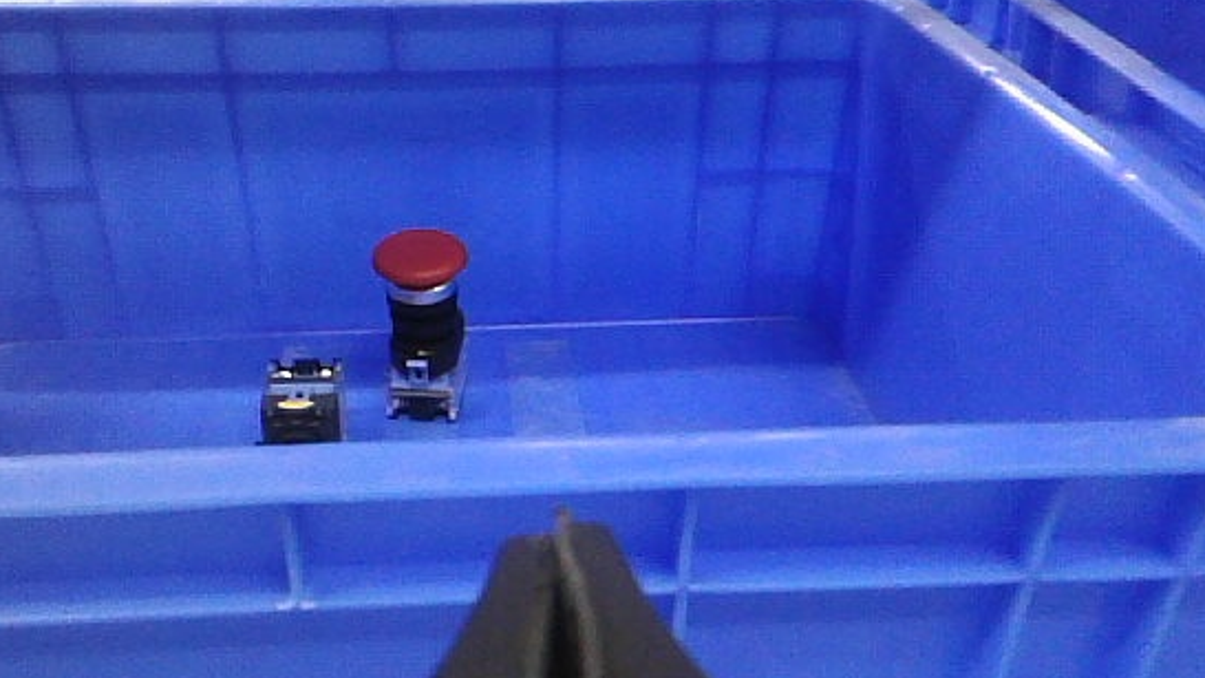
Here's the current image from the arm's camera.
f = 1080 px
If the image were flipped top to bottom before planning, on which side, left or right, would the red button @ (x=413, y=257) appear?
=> left
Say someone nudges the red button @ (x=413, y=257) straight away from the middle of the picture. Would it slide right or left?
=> left
